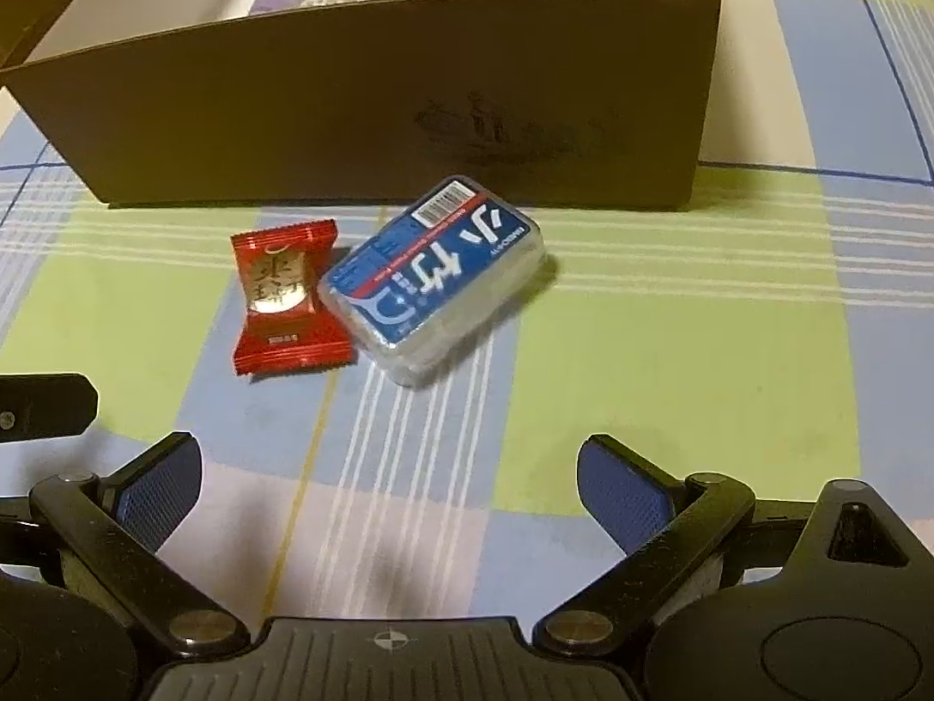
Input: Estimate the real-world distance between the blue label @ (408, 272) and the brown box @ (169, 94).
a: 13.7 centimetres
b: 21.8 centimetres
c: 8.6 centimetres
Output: a
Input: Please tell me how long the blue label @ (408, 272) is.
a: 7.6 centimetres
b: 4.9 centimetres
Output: a
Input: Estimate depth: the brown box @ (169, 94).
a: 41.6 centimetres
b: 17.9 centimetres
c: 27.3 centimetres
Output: c
